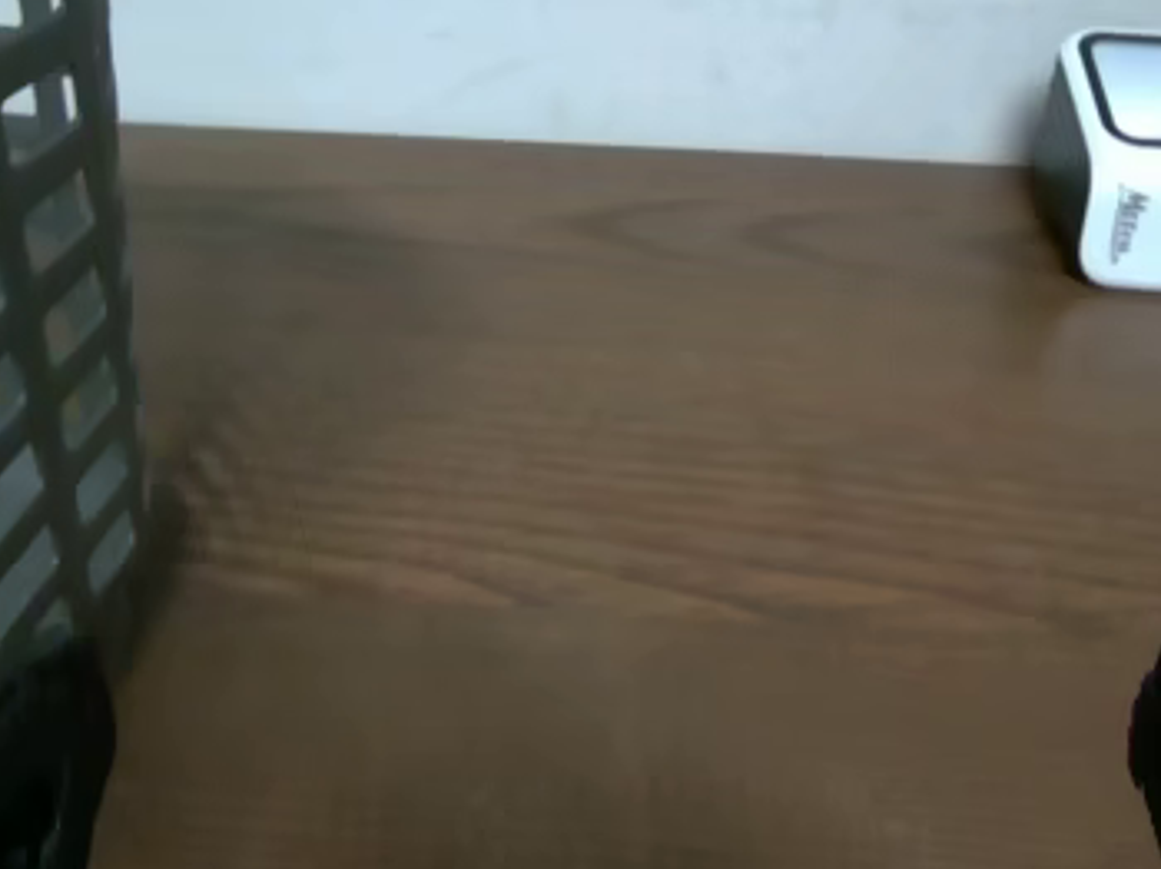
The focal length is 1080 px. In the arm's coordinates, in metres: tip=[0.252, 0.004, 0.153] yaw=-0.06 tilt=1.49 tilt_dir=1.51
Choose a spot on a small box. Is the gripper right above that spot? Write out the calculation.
Small box: pixel (1159, 167)
Spot straight below the gripper: below the image
Gap right in the image ≈ 0.229 m
Gap up in the image ≈ 0.357 m
Image right, in the arm's axes = (cos(yaw), sin(yaw)) = (cos(-0.06), sin(-0.06)) = (0.998, -0.060)
Image up, in the arm's axes = (-sin(yaw), cos(yaw)) = (0.060, 0.998)
Move = gap right * image right + gap up * image up = 0.229 * (0.998, -0.060) + 0.357 * (0.060, 0.998) = (0.250, 0.343) m
Target = tip + move = (0.252, 0.004) + (0.250, 0.343) = (0.502, 0.347) m
Length of the move = sqrt(0.250^2 + 0.343^2) = 0.424 m
Lined up (within 0.02 m)? 0.424 >= 0.02, so no
